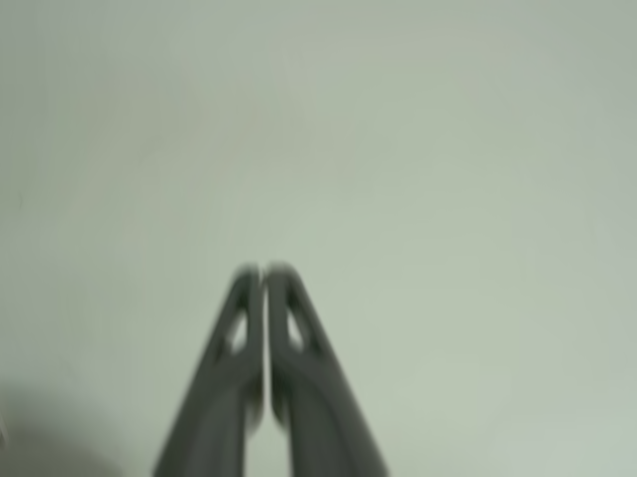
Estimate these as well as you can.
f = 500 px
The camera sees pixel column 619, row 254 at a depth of 71 centimetres.
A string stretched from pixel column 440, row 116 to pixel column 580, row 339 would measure 42 centimetres.
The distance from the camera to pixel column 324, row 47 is 55 centimetres.
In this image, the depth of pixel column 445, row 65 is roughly 57 centimetres.
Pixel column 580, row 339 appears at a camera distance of 78 centimetres.
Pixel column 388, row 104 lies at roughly 59 centimetres from the camera.
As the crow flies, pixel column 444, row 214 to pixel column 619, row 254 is 25 centimetres.
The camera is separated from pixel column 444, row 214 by 66 centimetres.
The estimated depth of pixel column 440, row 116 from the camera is 60 centimetres.
